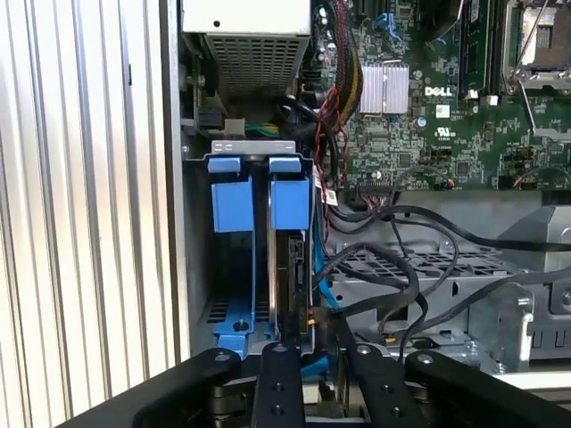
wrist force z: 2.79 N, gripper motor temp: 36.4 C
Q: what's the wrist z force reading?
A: 2.79 N
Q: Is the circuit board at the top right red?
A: No, the circuit board is green.
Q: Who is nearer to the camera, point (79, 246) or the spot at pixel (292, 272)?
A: the spot at pixel (292, 272)
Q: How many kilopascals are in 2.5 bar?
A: 2.5 bar is 250 kilopascals.
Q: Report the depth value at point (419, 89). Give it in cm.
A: around 32.6cm
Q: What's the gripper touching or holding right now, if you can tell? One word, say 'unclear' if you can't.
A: Unclear
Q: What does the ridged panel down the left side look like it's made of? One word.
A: Metal
